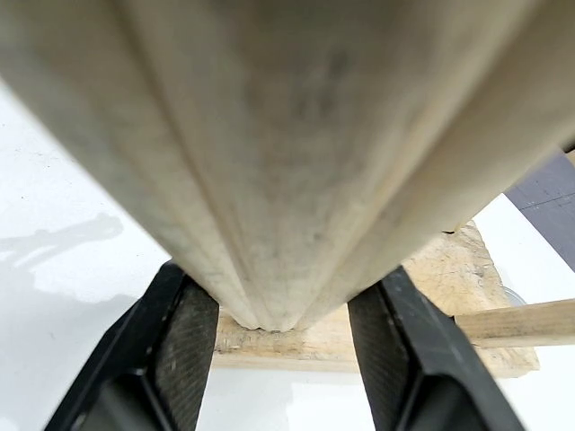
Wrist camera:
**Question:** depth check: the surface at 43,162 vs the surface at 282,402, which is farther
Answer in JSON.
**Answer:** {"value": "surface at 43,162"}

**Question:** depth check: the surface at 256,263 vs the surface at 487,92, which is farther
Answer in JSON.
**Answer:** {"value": "surface at 256,263"}

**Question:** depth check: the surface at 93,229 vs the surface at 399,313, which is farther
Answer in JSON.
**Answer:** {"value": "surface at 93,229"}

